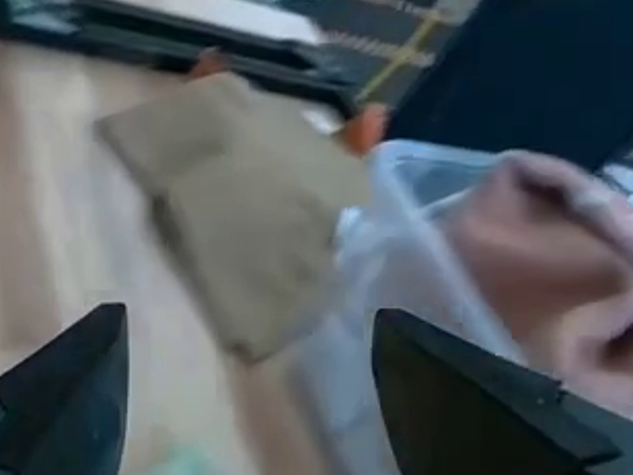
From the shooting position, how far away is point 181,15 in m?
0.643

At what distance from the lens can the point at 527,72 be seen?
6.341ft

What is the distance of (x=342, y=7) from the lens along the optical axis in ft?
10.866

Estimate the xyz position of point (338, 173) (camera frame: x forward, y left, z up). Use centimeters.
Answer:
(56.2, -1.6, 5.3)

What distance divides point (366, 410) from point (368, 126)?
318mm

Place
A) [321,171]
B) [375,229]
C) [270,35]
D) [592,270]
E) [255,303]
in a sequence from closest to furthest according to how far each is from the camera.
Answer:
[592,270]
[375,229]
[255,303]
[321,171]
[270,35]

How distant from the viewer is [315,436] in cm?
40.8

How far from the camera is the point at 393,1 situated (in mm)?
3723

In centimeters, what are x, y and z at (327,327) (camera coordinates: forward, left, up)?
(40.9, -0.5, -5.4)

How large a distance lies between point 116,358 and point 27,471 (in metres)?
0.035

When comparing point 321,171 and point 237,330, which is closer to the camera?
point 237,330

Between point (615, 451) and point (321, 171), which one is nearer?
point (615, 451)

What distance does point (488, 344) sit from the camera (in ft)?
1.014

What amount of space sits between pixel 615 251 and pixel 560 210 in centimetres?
3.4

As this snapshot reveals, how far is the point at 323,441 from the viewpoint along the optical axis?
408 mm

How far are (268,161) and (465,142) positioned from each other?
5.495ft

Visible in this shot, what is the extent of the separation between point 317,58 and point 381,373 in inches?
25.37

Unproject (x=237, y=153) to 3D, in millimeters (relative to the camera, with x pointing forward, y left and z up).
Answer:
(487, 59, 62)

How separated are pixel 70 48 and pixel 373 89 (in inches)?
91.95

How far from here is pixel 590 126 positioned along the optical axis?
1963mm

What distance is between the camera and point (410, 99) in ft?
6.846

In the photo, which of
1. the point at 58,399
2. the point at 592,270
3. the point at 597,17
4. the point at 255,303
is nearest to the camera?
the point at 58,399

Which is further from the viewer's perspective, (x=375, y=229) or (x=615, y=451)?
(x=375, y=229)
